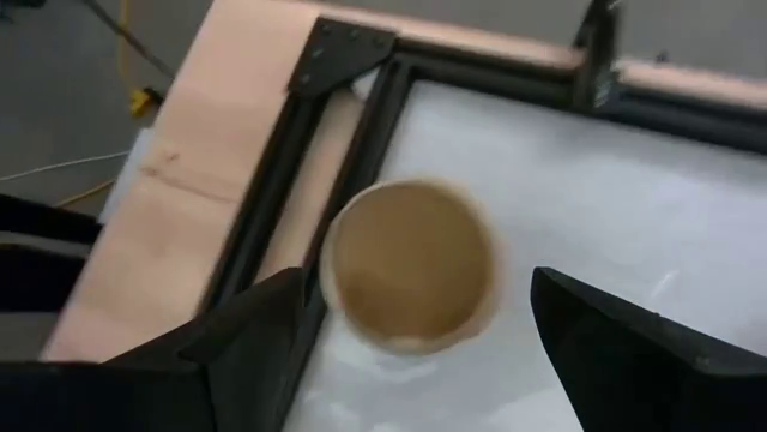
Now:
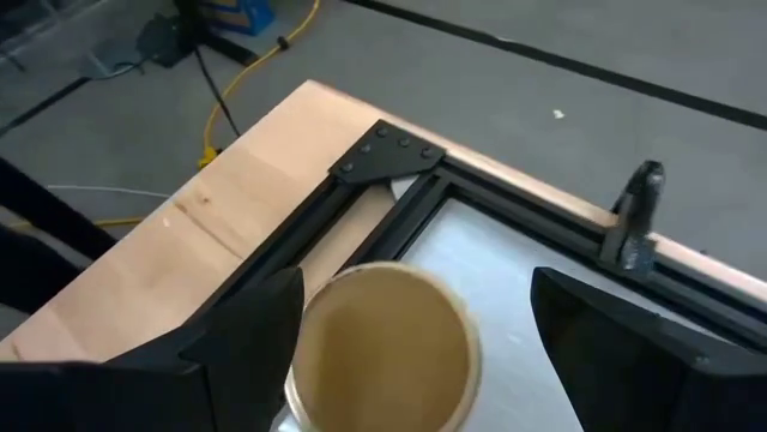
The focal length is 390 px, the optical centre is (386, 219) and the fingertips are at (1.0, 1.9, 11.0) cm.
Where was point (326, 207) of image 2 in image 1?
[297, 128]
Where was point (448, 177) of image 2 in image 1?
[408, 60]
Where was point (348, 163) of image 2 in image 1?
[304, 75]
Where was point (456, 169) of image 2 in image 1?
[412, 51]
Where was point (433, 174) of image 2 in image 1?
[392, 62]
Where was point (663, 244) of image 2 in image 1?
[628, 71]
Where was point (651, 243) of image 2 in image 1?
[615, 74]
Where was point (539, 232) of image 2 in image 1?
[509, 90]
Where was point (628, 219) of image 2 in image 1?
[594, 50]
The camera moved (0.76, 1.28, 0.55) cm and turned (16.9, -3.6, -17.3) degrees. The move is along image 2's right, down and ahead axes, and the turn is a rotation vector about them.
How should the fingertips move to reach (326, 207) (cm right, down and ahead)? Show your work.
Match in image 1: (297, 128)
Lens distortion: small
Without the rotation = (297, 128) rotated by (-16.9, 3.6, 17.3) degrees = (337, 226)
Shift in y = 226 − 207 = 19 px
Pixels from centre = 226 − 219 = 7 px
Depth = (focal length × move down − pixels from centre × move ahead) ÷ shift = (390 × 1.28 − 7 × 0.55) ÷ 19 = (499.2 − 3.85) ÷ 19 = 495.35 ÷ 19 = 26.1 cm
Right of the camera = (x − centre x) × depth ÷ focal length = (326 − 386) × 26.1 ÷ 390 = -4.0 cm
Down from the camera = (y − centre y) × depth ÷ focal length = (207 − 219) × 26.1 ÷ 390 = -0.8 cm
From the fingertips = (right, down, depth) − fingertips = (-4.0, -0.8, 26.1) − (1.0, 1.9, 11.0) = (-5.0, -2.7, 15.1) cm
Would the fingertips close on that exact spot? no
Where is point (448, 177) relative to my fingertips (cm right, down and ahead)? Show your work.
Match in image 1: (408, 60)
Lens distortion: small
Without the rotation = (408, 60) rotated by (-16.9, 3.6, 17.3) degrees = (457, 197)
Shift in y = 197 − 177 = 20 px
Pixels from centre = 197 − 219 = -22 px
Depth = (focal length × move down − pixels from centre × move ahead) ÷ shift = (390 × 1.28 − (-22) × 0.55) ÷ 20 = (499.2 − (-12.1)) ÷ 20 = 511.3 ÷ 20 = 25.6 cm
Right of the camera = (x − centre x) × depth ÷ focal length = (448 − 386) × 25.6 ÷ 390 = 4.1 cm
Down from the camera = (y − centre y) × depth ÷ focal length = (177 − 219) × 25.6 ÷ 390 = -2.8 cm
From the fingertips = (right, down, depth) − fingertips = (4.1, -2.8, 25.6) − (1.0, 1.9, 11.0) = (3.1, -4.7, 14.6) cm
Would the fingertips close on that exact spot? no
